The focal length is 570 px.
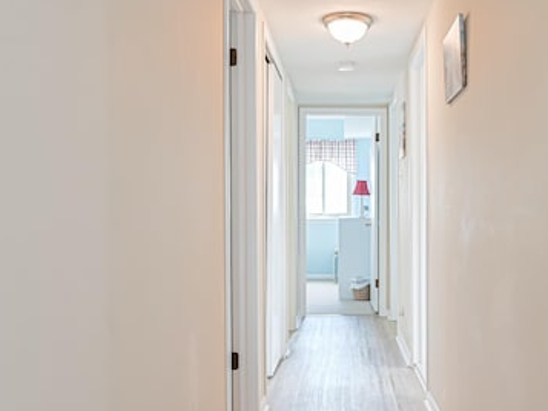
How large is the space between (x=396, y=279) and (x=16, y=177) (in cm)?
521

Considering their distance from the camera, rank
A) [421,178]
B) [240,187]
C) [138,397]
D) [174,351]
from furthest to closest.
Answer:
1. [421,178]
2. [240,187]
3. [174,351]
4. [138,397]

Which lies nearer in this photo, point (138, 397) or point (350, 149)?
point (138, 397)

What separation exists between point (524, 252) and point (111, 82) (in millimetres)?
1139

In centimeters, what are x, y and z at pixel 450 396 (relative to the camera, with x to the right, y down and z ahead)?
(85, 93, 265)

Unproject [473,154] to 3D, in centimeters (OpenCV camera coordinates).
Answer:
(79, -20, 217)

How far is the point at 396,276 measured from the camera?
18.7 feet

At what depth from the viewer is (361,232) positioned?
278 inches

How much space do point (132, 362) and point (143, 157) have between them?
454mm

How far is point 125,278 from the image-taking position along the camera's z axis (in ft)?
4.02

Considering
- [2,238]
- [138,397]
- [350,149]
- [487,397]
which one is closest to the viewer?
[2,238]

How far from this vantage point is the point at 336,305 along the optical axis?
6.75m

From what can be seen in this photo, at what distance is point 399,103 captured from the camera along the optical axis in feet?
16.3

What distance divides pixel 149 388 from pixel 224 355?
35.6 inches

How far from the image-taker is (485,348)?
197cm

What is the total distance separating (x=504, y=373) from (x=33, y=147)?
4.93 feet

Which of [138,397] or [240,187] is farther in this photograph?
[240,187]

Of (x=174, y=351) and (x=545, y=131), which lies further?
(x=174, y=351)

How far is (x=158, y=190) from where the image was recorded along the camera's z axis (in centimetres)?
145

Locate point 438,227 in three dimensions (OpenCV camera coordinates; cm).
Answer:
(90, 12, 304)

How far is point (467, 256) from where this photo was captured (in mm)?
2285

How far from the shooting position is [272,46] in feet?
12.8

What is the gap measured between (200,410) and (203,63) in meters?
1.14
